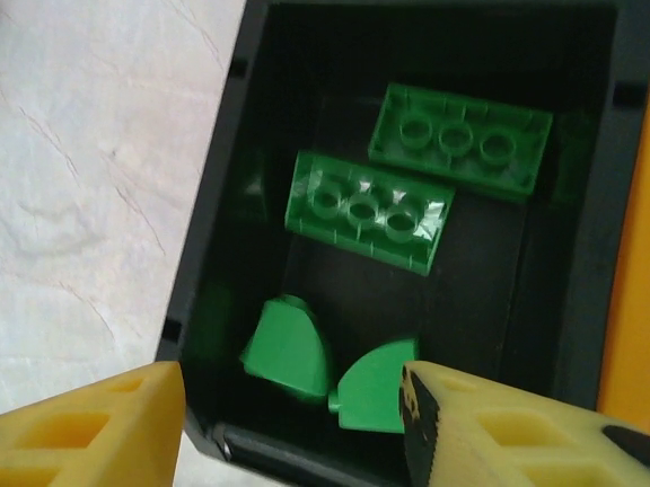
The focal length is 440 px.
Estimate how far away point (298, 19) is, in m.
0.153
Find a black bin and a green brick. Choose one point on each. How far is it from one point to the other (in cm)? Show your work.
Black bin: at (508, 309), depth ≈ 18.0 cm
Green brick: at (383, 215), depth ≈ 18.1 cm
Difference in the image plane ≈ 6.4 cm
Depth difference = 18.1 - 18.0 = 0.1 cm
Distance = sqrt(difference in the image plane^2 + depth difference^2) = sqrt(6.4^2 + 0.1^2) = 6.4 cm
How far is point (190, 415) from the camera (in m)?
0.154
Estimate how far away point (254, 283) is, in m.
0.181
